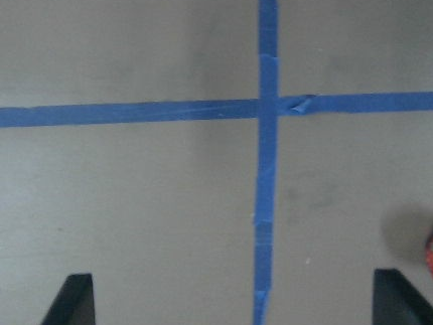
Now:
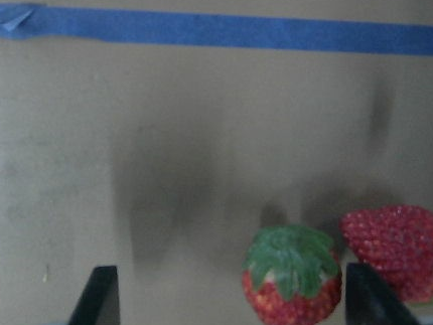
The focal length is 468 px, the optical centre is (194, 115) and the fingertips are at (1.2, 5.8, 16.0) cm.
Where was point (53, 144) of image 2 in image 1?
[318, 176]
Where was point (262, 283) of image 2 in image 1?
out of view
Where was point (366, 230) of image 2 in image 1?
out of view
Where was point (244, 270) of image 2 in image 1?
[431, 250]
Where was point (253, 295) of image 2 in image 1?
out of view
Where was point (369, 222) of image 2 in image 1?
out of view
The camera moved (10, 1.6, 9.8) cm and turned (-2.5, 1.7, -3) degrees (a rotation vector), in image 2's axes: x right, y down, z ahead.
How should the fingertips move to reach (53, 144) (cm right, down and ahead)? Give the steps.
Same point in image 1: (318, 176)
Lens distortion: small
Corrected for the turn = (318, 176) rotated by (2.5, -1.7, 3) degrees = (300, 161)
Disparity in x = 300 - 53 = 247 px
Pixels from centre = 300 - 194 = 106 px
Depth = (focal length * move right - pixels from centre * move ahead) / disparity = (468 * 10 - 106 * 9.8) / 247 = (4680 - 1038.8) / 247 = 3641.2 / 247 = 14.7 cm
Right of the camera = (x - centre x) * depth / focal length = (53 - 194) * 14.7 / 468 = -4.4 cm
Down from the camera = (y - centre y) * depth / focal length = (144 - 115) * 14.7 / 468 = 0.9 cm
From the fingertips = (right, down, depth) - fingertips = (-4.4, 0.9, 14.7) - (1.2, 5.8, 16.0) = (-5.6, -4.9, -1.3) cm
If I closed now, would that point be between the fingertips? no
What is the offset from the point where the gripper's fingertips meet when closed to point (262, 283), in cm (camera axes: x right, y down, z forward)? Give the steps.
Same point in image 1: out of view, so can't triangulate
Estimated depth ≈ 14.2 cm
Right of the camera = (x - centre x) * depth / focal length = (262 - 194) * 14.2 / 468 = 2.1 cm
Down from the camera = (y - centre y) * depth / focal length = (283 - 115) * 14.2 / 468 = 5.1 cm
From the fingertips = (right, down, depth) - fingertips = (2.1, 5.1, 14.2) - (1.2, 5.8, 16.0) = (0.9, -0.7, -1.8) cm
If I closed now, would that point be between the fingertips? yes
